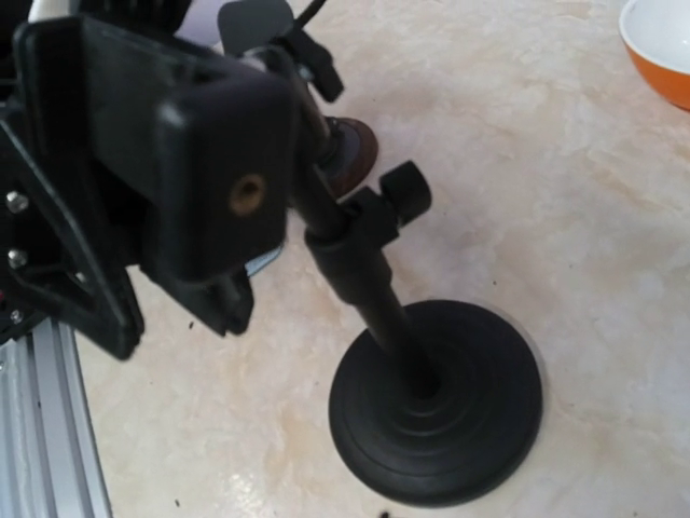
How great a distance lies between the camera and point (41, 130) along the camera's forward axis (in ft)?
0.400

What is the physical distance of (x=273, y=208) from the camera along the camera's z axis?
0.100m

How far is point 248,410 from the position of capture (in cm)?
32.1

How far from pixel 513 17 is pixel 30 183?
44.8 cm

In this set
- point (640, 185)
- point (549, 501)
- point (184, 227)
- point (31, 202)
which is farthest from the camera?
point (640, 185)

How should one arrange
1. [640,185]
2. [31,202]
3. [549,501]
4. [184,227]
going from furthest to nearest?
[640,185] → [549,501] → [31,202] → [184,227]

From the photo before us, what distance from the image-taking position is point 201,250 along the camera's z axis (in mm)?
92

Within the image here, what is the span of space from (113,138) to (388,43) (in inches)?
17.08

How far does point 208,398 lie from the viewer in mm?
336

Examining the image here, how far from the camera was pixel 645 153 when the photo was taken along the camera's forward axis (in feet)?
1.064

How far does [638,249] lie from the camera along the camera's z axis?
0.948 feet

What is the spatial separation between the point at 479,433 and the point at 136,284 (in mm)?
297

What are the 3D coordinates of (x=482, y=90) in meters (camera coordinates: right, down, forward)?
(0.112, -0.133, 0.416)

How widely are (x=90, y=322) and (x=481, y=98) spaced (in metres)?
0.351

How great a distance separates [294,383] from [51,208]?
20.9cm

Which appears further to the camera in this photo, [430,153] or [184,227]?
[430,153]

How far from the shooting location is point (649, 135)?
33.1 cm

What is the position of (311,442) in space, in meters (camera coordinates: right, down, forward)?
(-0.016, 0.101, 0.294)

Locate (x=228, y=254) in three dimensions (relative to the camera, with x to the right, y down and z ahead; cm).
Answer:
(-2.0, -0.1, 9.7)

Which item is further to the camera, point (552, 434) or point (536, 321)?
point (536, 321)

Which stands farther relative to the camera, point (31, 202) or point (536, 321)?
point (536, 321)

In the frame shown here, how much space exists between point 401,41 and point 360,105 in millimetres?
94

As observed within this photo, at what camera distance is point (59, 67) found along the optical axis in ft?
0.383
